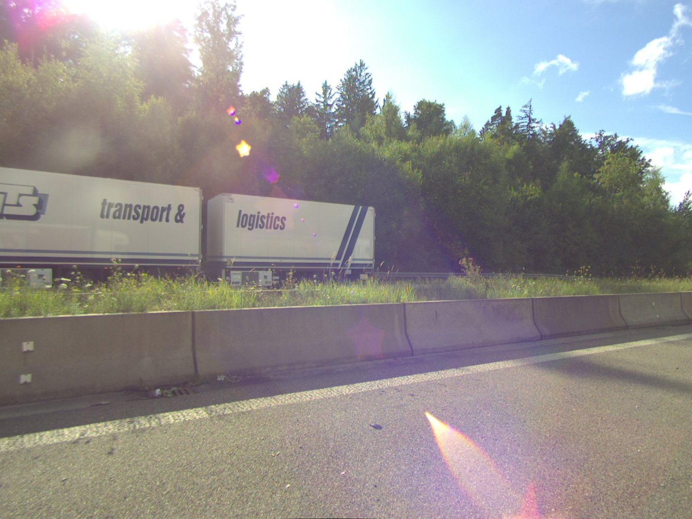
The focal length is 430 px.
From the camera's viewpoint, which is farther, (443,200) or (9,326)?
(443,200)

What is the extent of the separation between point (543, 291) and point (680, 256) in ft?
213

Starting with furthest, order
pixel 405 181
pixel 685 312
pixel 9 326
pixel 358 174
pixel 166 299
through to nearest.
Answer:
pixel 405 181, pixel 358 174, pixel 685 312, pixel 166 299, pixel 9 326

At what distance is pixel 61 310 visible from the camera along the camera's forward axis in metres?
5.07

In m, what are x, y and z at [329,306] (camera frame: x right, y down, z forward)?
(-0.26, 0.70, 6.56)

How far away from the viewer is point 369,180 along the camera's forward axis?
1261 inches

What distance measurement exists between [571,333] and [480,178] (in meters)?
30.3

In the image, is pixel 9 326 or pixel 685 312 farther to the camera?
pixel 685 312

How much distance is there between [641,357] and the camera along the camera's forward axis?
6985 mm

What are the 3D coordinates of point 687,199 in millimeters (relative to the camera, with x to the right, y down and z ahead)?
(56305, -9545, 71893)

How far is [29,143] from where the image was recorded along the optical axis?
20380 mm

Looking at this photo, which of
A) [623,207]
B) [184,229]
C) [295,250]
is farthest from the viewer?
[623,207]

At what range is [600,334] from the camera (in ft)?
30.2

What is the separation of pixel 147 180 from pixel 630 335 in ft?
75.4

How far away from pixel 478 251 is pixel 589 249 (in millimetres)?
17905

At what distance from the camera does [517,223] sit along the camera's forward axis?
47384mm

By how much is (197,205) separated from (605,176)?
54088mm

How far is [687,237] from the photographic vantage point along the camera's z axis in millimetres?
68139

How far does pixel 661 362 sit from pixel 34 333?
8.65 metres

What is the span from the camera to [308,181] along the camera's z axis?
107ft

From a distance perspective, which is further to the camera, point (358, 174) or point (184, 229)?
point (358, 174)

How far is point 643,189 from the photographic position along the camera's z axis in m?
57.6

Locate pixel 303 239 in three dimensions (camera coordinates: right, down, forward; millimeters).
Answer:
(-1914, -840, 18861)
